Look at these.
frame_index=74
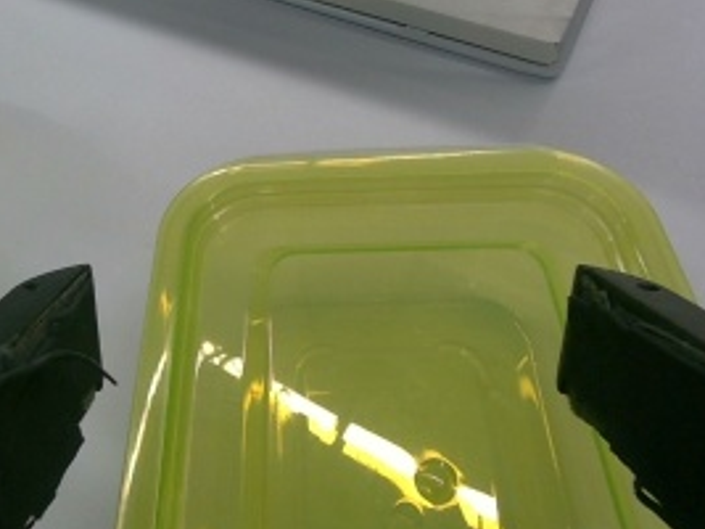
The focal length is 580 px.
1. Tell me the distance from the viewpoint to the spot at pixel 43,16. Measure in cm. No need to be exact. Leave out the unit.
25
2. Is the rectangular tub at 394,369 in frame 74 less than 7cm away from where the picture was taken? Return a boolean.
False
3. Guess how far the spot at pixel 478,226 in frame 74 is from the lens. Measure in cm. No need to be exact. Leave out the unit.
19
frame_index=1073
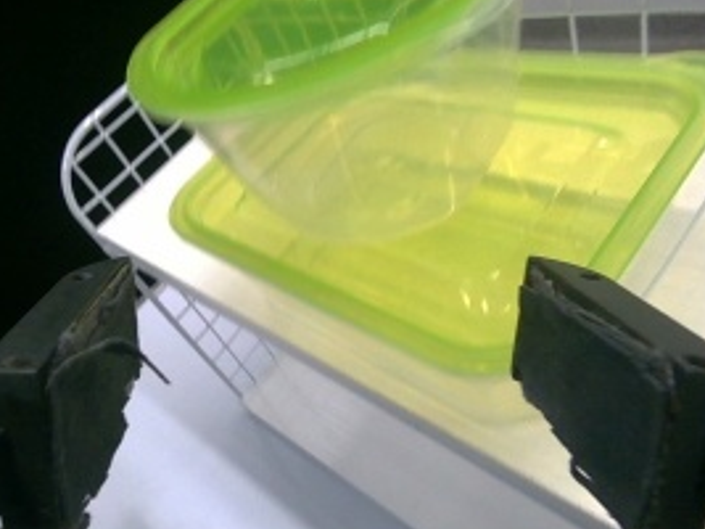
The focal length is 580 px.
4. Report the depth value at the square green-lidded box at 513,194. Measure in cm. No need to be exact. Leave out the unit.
17
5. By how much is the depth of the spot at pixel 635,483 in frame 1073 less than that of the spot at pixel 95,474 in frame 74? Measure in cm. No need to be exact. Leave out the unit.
7
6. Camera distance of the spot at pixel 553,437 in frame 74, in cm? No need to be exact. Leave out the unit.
16
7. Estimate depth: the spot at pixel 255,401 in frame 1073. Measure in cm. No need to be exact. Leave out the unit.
44
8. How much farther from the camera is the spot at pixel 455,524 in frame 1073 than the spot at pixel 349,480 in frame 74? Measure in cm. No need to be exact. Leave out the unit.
18
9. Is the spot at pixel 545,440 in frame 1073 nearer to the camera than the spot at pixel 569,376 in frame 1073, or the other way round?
spot at pixel 569,376 in frame 1073
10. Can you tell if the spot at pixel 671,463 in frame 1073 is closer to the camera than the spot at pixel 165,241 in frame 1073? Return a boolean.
True
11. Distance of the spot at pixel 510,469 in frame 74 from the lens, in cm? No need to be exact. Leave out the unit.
15
